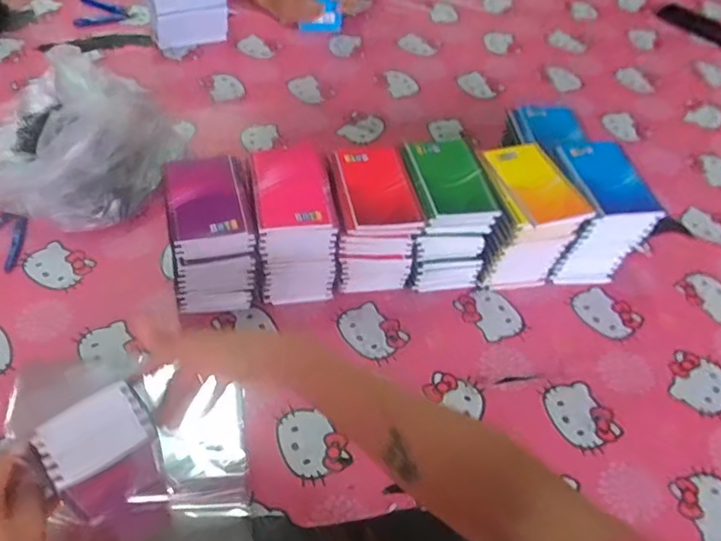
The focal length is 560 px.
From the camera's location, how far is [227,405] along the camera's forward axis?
587mm

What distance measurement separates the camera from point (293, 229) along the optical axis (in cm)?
63.1

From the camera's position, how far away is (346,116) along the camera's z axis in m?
1.022

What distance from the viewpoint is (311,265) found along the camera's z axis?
0.689 metres

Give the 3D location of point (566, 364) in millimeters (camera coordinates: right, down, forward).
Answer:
(260, 122, 764)

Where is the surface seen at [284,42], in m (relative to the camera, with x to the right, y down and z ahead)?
(-0.157, -0.449, 1.119)

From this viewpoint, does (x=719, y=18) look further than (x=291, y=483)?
Yes

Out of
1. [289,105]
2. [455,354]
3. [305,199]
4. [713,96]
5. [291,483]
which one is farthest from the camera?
[713,96]

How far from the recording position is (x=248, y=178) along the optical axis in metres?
0.669

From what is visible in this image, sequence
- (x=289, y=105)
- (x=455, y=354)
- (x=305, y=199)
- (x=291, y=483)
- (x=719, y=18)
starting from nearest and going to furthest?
(x=291, y=483) → (x=305, y=199) → (x=455, y=354) → (x=289, y=105) → (x=719, y=18)

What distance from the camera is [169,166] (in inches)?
25.62

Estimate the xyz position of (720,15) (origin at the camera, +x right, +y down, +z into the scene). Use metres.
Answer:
(0.830, -0.595, 1.490)

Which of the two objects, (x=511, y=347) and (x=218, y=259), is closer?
(x=218, y=259)

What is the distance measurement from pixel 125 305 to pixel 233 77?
21.27 inches

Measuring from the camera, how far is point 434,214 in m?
0.687

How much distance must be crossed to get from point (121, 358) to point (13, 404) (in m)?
0.127

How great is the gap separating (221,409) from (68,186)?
1.216 feet

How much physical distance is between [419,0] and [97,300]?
1012 mm

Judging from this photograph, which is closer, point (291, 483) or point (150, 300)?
point (291, 483)

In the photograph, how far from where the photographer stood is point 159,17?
1.007 metres

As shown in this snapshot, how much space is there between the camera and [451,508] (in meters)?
0.420

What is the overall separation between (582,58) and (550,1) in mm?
162

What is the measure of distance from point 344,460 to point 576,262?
1.387 ft
